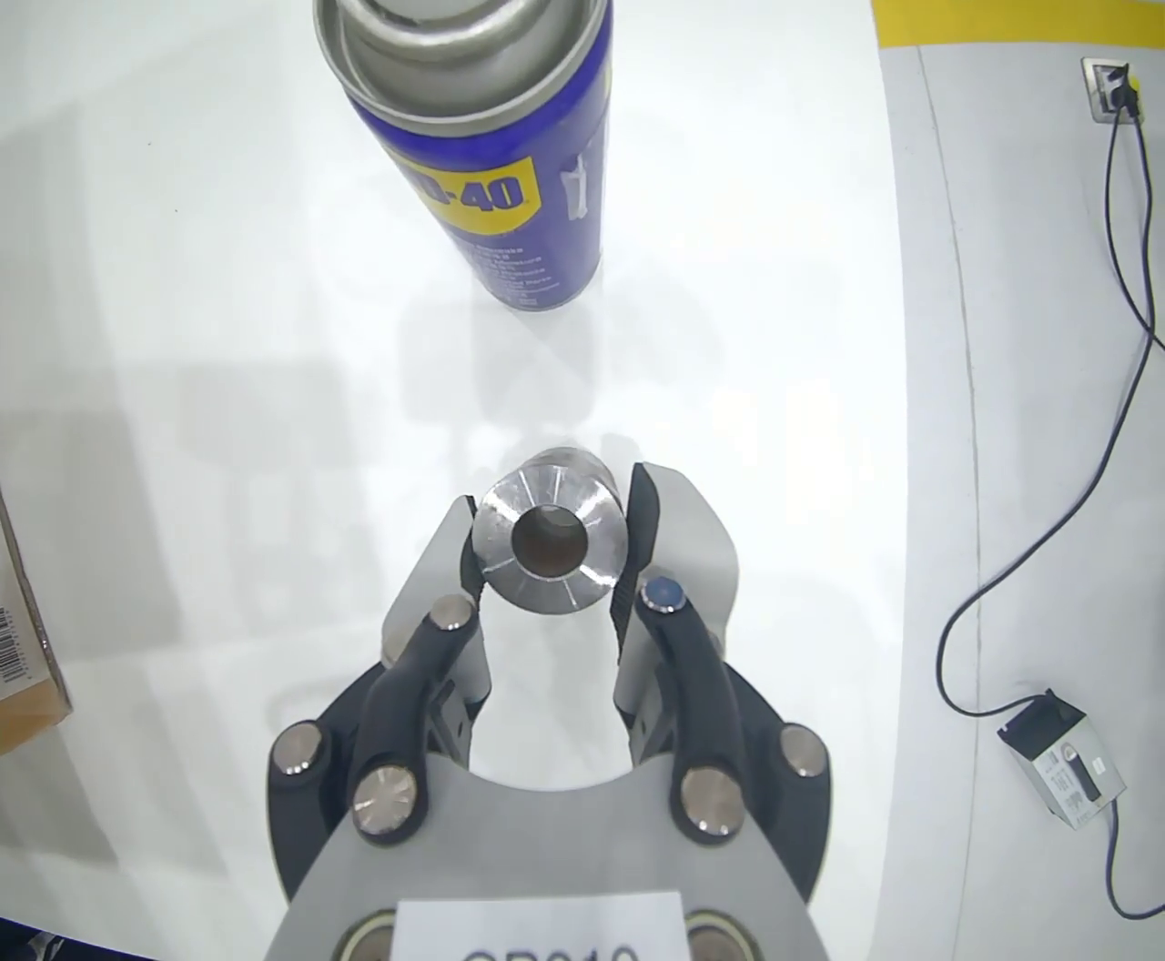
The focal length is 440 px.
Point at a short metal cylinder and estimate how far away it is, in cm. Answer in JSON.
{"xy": [554, 544], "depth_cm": 10.3}
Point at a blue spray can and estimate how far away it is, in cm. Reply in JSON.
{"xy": [495, 155], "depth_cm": 6.6}
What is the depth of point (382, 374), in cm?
15.7
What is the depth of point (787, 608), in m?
0.159
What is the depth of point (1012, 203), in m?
0.622
